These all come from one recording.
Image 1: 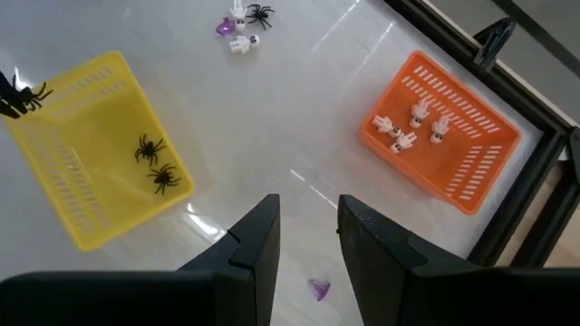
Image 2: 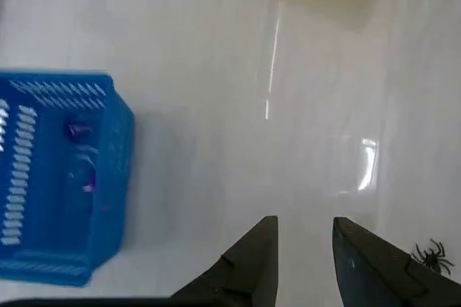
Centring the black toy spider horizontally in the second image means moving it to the left.
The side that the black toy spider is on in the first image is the left.
